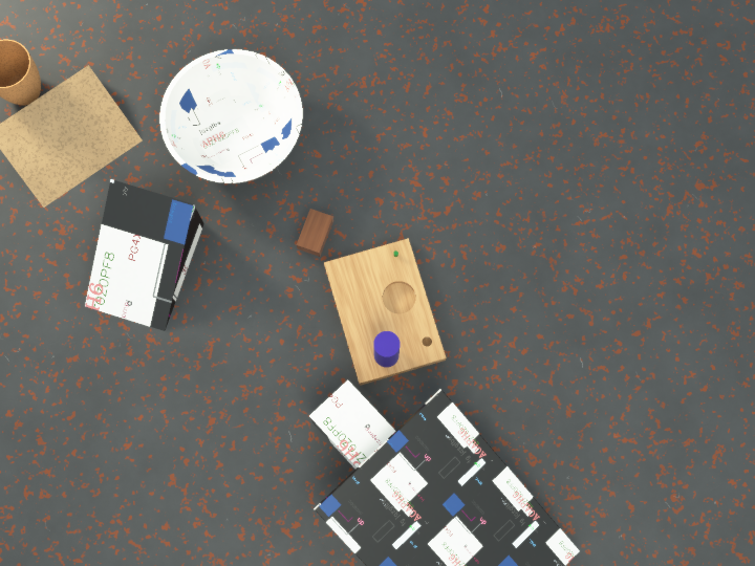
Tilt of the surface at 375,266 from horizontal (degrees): 0
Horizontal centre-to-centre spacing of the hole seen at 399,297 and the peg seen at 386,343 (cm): 5.2
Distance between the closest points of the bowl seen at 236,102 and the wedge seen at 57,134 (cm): 4.1
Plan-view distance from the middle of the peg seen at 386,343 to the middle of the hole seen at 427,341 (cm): 3.7
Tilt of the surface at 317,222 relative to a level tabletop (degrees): 0
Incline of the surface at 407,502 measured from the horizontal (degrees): 24
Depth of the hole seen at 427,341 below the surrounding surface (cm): 0.9
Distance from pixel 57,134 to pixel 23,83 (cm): 5.4
